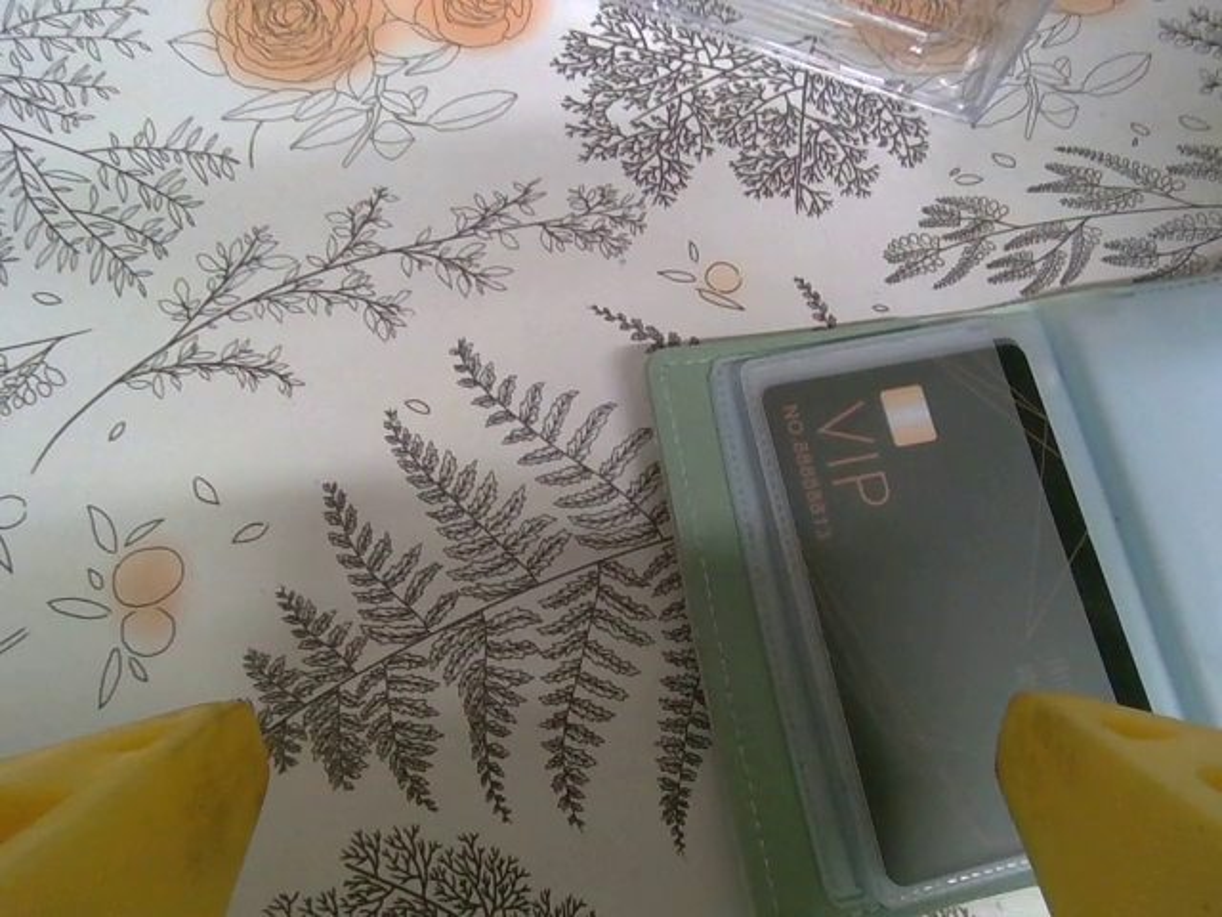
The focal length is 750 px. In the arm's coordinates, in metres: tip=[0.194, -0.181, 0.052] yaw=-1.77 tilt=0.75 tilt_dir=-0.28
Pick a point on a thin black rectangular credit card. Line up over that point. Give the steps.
Thin black rectangular credit card: pixel (961, 593)
Going straight down, the gripper lands at: (615, 718)
Offset right in the picture ≈ 0.061 m
Offset up in the picture ≈ 0.021 m
Picture right, in the arm's axes = (cos(yaw), sin(yaw)) = (cos(-1.77), sin(-1.77)) = (-0.198, -0.980)
Picture up, in the arm's axes = (-sin(yaw), cos(yaw)) = (0.980, -0.198)
Move = offset right × picture right + offset up × picture up = 0.061 × (-0.198, -0.980) + 0.021 × (0.980, -0.198) = (0.009, -0.064) m
Goal = tip + move = (0.194, -0.181) + (0.009, -0.064) = (0.203, -0.245) m
Length of the move = √(0.009² + (-0.064)²) = 0.065 m
Lined up before the move (within 0.02 m)? 0.065 ≥ 0.02, so no
